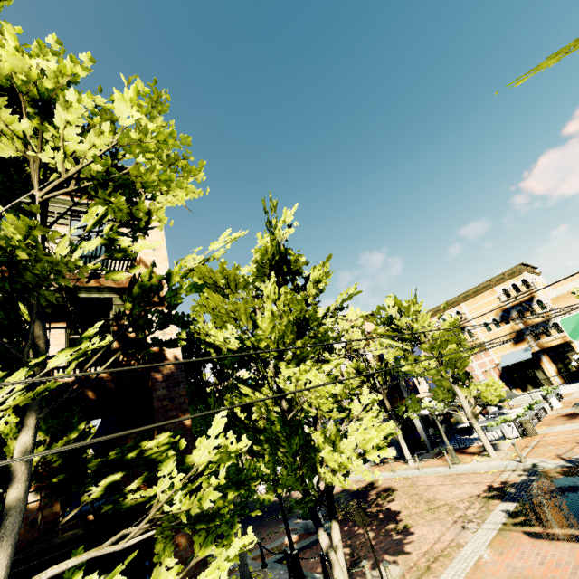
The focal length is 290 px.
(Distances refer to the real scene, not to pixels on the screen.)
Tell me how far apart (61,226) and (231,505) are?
29.3 feet

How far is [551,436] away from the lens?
1590 cm

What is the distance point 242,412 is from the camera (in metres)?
9.18

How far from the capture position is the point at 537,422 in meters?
19.6

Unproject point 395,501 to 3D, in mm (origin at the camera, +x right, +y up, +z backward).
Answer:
(5250, -10477, -14297)

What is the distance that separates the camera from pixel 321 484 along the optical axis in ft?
75.2

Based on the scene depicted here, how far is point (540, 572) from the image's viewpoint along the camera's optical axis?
6898mm

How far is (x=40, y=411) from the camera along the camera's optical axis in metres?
3.52

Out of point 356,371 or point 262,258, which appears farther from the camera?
point 356,371

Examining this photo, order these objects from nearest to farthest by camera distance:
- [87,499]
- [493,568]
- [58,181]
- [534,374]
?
[58,181] → [87,499] → [493,568] → [534,374]

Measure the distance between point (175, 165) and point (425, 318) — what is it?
1541 cm

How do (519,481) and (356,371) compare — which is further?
(356,371)

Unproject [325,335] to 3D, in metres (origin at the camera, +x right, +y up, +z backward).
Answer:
(1.15, -1.47, -9.29)

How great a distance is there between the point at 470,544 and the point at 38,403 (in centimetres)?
1201

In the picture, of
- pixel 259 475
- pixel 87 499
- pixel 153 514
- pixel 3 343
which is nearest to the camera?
pixel 153 514

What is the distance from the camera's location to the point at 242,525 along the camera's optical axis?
18.9 metres

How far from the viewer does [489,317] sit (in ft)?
108

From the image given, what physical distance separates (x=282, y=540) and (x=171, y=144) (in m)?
17.1

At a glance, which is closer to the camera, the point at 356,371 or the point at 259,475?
the point at 259,475

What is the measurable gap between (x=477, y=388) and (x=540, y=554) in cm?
847

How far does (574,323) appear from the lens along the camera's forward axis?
17.1 feet

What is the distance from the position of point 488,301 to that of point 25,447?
39476 millimetres

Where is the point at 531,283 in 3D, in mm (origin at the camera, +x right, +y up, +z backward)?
(25091, 610, -30016)
